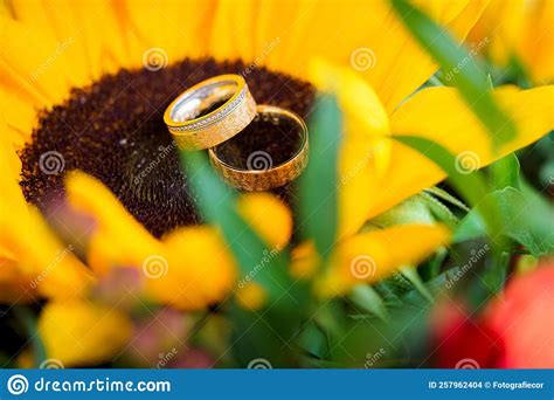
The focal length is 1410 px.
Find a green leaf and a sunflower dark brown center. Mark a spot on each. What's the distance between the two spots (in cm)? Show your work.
Green leaf: pixel (250, 264), depth ≈ 31.1 cm
Sunflower dark brown center: pixel (139, 137), depth ≈ 32.2 cm
Offset across the image ≈ 3.8 cm
Depth offset = 32.2 − 31.1 = 1.1 cm
Distance = √(offset across the image² + depth offset²) = √(3.8² + 1.1²) = 4.0 cm
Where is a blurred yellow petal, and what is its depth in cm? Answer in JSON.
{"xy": [357, 143], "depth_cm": 31.0}
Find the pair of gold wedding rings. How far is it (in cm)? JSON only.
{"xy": [229, 119], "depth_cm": 31.5}
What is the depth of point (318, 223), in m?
0.308
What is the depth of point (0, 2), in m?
0.320
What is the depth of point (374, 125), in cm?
30.6
